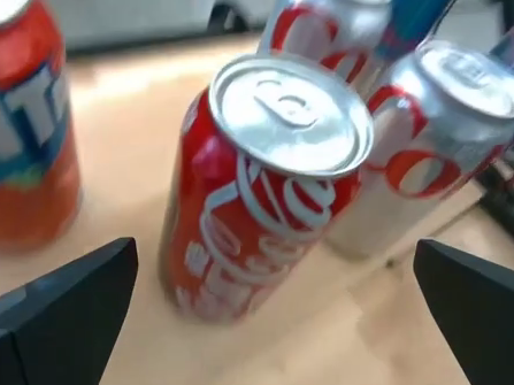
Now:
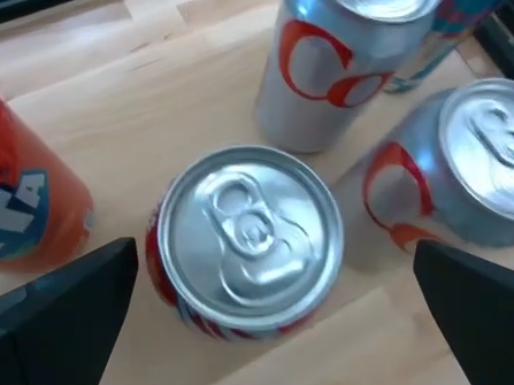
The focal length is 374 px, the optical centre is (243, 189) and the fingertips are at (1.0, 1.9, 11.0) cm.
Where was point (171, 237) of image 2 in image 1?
[220, 104]
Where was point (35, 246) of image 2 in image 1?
[38, 180]
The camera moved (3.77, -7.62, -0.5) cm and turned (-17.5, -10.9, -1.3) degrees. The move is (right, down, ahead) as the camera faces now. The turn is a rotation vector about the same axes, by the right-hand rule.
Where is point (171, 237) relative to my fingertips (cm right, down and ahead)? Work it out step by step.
Match in image 1: (220, 104)
Lens distortion: small
Corrected for the turn = (220, 104) rotated by (17.5, 10.9, 1.3) degrees = (297, -31)
Parallax in y = -31 - 237 = -268 px
Pixels from centre = -31 - 189 = -220 px
Depth = (focal length · move down - pixels from centre · move ahead) / parallax = (374 · (-7.62) - (-220) · (-0.5)) / (-268) = (-2849.88 - 110) / (-268) = -2959.88 / (-268) = 11.0 cm
Right of the camera = (x - centre x) · depth / focal length = (171 - 243) · 11.0 / 374 = -2.1 cm
Down from the camera = (y - centre y) · depth / focal length = (237 - 189) · 11.0 / 374 = 1.4 cm
From the fingertips = (right, down, depth) - fingertips = (-2.1, 1.4, 11.0) - (1.0, 1.9, 11.0) = (-3.1, -0.5, 0.0) cm
If I closed now, would that point be between the fingertips? maybe
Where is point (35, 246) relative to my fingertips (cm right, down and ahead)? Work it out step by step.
Match in image 1: (38, 180)
Lens distortion: small
Corrected for the turn = (38, 180) rotated by (17.5, 10.9, 1.3) degrees = (116, 63)
Parallax in y = 63 - 246 = -183 px
Pixels from centre = 63 - 189 = -126 px
Depth = (focal length · move down - pixels from centre · move ahead) / parallax = (374 · (-7.62) - (-126) · (-0.5)) / (-183) = (-2849.88 - 63) / (-183) = -2912.88 / (-183) = 15.9 cm
Right of the camera ≈ -9.0 cm
Down from the camera ≈ 2.4 cm
From the fingertips = (right, down, depth) - fingertips = (-9.0, 2.4, 15.9) - (1.0, 1.9, 11.0) = (-10.0, 0.5, 4.9) cm
If I closed now, would that point be between the fingertips? no
